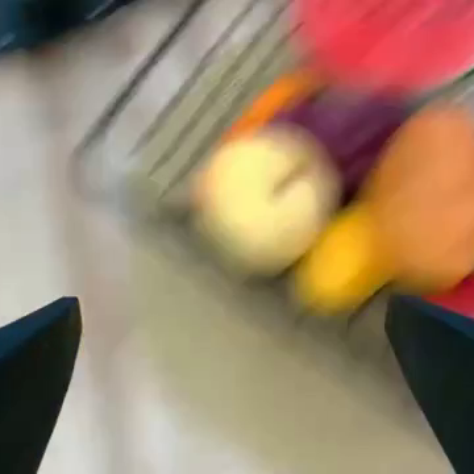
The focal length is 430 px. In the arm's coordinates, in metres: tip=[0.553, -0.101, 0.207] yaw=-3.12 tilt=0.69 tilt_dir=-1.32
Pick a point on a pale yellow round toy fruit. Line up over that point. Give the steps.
Pale yellow round toy fruit: at (270, 190)
Where the gripper would land: (262, 356)
Gap right in the picture ≈ 0.012 m
Gap up in the picture ≈ 0.086 m
Picture right, in the arm's axes = (cos(yaw), sin(yaw)) = (cos(-3.12), sin(-3.12)) = (-1.000, -0.022)
Picture up, in the arm's axes = (-sin(yaw), cos(yaw)) = (0.022, -1.000)
Move = gap right × picture right + gap up × picture up = 0.012 × (-1.000, -0.022) + 0.086 × (0.022, -1.000) = (-0.010, -0.086) m
Goal = tip + move = (0.553, -0.101) + (-0.010, -0.086) = (0.543, -0.187) m
Distance to move = √((-0.010)² + (-0.086)²) = 0.087 m
Lined up before the move (within 0.02 m)? 0.087 ≥ 0.02, so no
